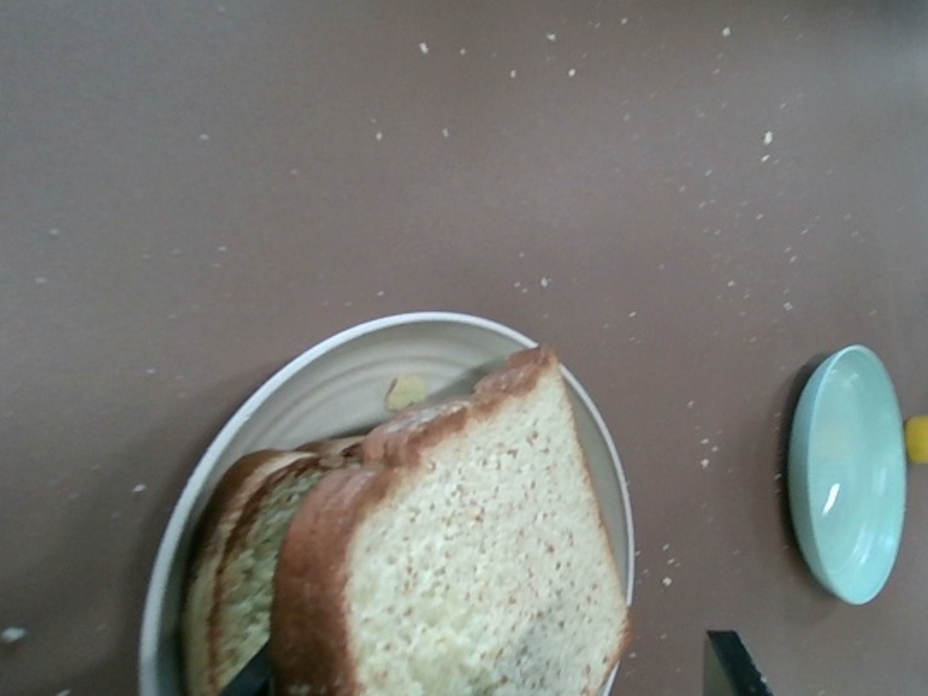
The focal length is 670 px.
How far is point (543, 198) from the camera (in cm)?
31.9
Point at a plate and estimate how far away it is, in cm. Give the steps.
Pixel: (846, 459)
Opposite edges: (846, 348), (846, 600)
Apparent span = 600 - 348 = 252 px
Actual span ≈ 19.4 cm
Depth = focal length × actual span / apparent span = 670 × 19.4 / 252 = 51.6 cm
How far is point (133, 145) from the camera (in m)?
0.196
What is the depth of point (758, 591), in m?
0.447
